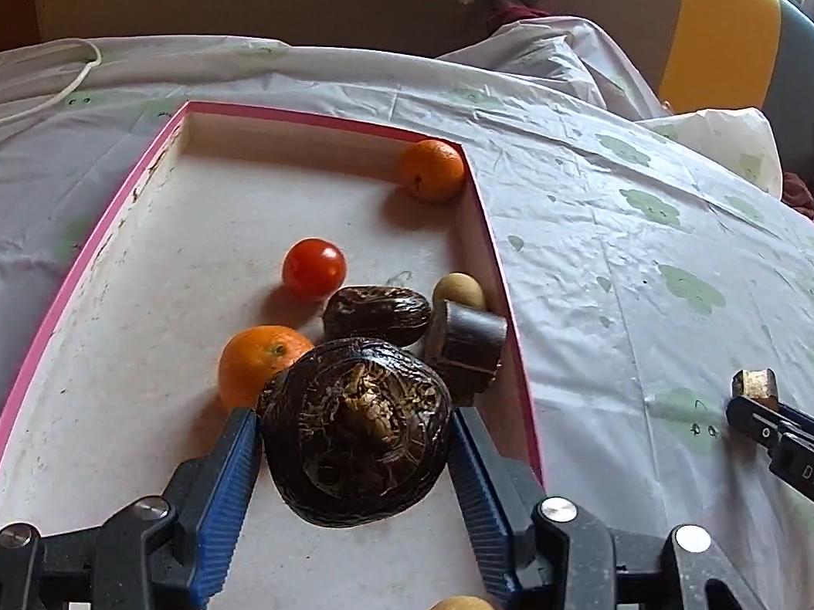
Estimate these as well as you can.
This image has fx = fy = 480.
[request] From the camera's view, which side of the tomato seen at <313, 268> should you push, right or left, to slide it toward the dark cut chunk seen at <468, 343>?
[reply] left
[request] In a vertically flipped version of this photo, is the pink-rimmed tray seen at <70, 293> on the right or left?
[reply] left
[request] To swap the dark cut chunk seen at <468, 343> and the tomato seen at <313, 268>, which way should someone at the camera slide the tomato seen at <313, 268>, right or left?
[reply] right
